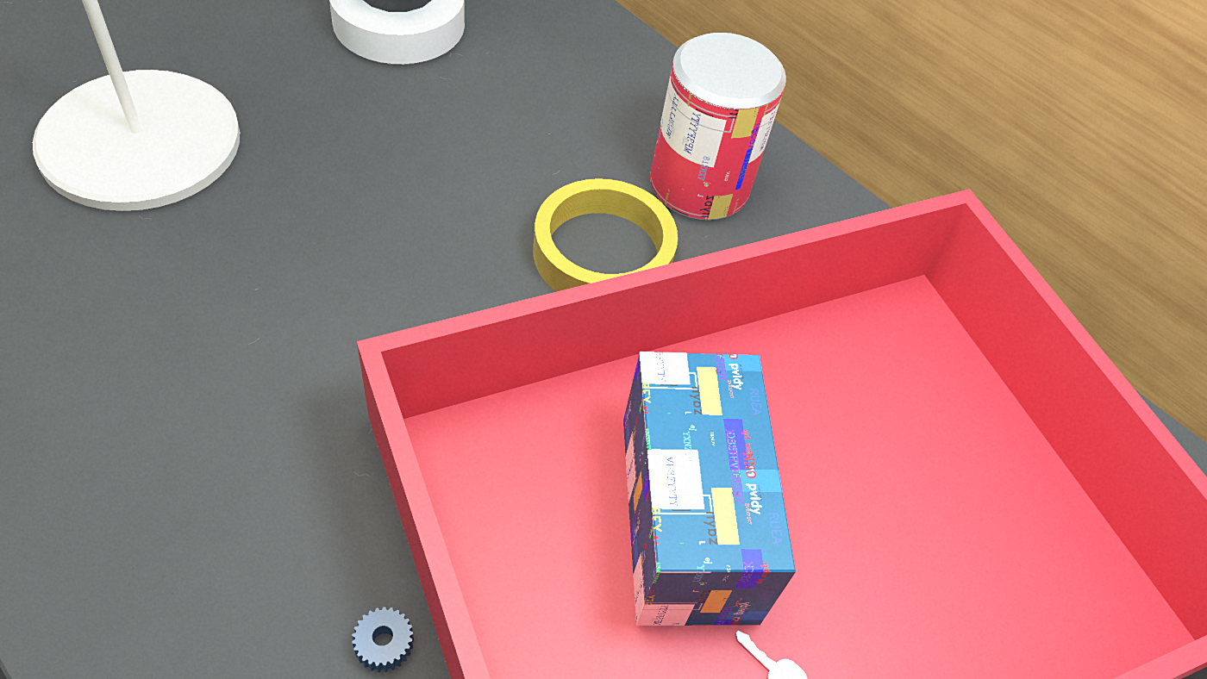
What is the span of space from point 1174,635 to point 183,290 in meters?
0.617

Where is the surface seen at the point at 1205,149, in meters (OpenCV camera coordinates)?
(0.506, -0.160, 0.822)

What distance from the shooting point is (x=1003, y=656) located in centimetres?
52.7

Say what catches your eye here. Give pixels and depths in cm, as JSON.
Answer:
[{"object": "box", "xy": [703, 492], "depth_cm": 48.3}, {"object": "gear", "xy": [388, 651], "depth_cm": 48.5}]

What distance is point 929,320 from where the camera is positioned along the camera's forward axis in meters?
0.662

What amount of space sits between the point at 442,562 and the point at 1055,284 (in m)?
0.786

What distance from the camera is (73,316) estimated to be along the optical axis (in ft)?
1.946

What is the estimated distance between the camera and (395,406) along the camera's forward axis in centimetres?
49.4

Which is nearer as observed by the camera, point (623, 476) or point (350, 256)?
point (623, 476)

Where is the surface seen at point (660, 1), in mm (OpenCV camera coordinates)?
(72, -423, 1223)

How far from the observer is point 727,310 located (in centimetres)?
61.9

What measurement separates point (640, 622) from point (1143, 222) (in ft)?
2.175

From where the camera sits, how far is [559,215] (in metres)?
0.669

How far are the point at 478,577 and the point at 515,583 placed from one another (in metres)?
0.020

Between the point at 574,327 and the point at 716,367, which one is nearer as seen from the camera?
the point at 716,367

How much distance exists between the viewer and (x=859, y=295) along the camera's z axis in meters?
0.668

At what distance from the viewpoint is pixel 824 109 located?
43.83 inches
